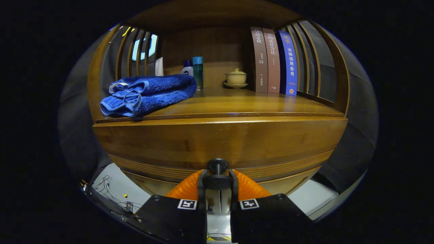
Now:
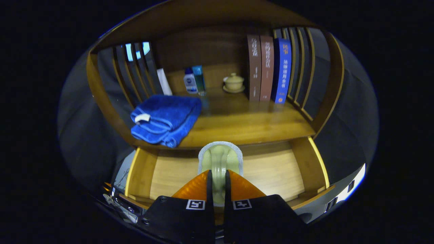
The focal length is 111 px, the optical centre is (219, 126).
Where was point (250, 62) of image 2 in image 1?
[255, 48]
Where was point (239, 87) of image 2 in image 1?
[242, 81]
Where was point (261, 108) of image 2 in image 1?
[270, 95]
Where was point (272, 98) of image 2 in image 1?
[281, 88]
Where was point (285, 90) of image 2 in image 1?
[295, 79]
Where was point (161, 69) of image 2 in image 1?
[160, 59]
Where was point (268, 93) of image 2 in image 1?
[276, 83]
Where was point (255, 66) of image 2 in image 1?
[260, 52]
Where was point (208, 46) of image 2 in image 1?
[211, 44]
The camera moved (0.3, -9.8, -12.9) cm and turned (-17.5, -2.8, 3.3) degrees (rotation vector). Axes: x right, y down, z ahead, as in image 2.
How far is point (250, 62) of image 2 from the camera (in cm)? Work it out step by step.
Match in image 1: (255, 48)
Lens distortion: too large to triangulate
Depth ≈ 25.7 cm
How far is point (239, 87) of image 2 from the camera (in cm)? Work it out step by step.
Match in image 1: (242, 81)
Lens distortion: too large to triangulate
Depth ≈ 38.9 cm
